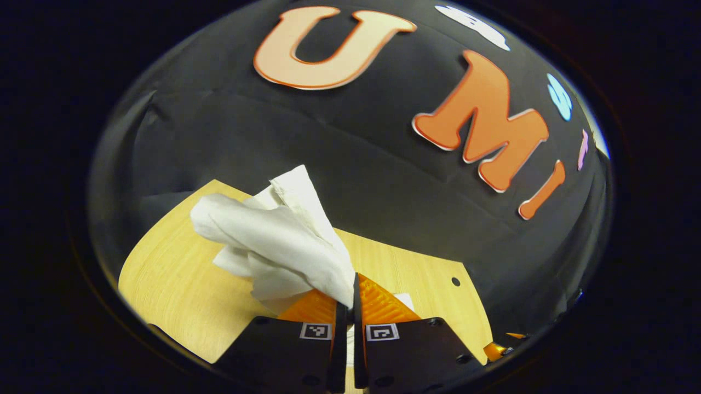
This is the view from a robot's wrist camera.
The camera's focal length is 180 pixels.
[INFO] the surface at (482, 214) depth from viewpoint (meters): 0.42
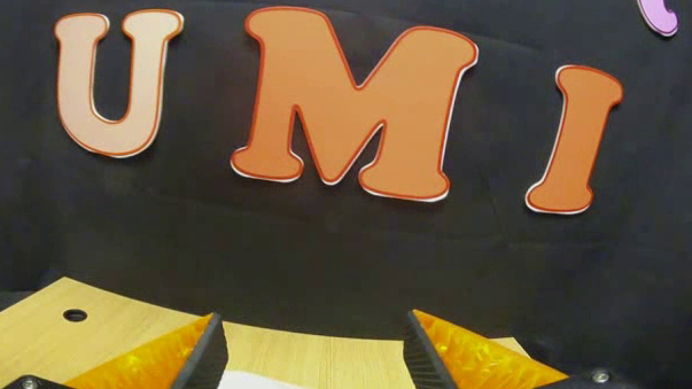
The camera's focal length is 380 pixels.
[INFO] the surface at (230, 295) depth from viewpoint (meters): 0.70
